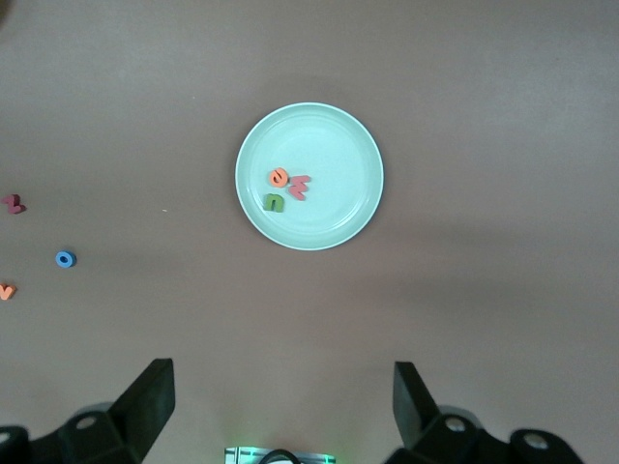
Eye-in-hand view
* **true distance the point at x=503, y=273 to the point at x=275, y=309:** 351 millimeters
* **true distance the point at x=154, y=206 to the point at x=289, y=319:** 263 millimeters
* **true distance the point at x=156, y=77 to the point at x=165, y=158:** 105 millimeters
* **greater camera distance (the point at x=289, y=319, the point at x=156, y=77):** the point at x=289, y=319
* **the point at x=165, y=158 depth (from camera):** 520 millimeters
